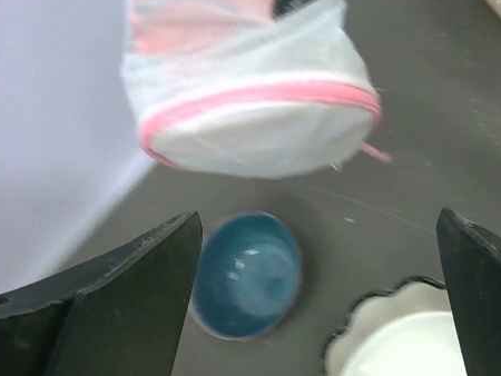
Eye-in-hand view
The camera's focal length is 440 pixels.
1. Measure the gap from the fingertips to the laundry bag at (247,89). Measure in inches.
4.2
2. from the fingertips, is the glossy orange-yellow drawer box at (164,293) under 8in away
no glossy orange-yellow drawer box visible
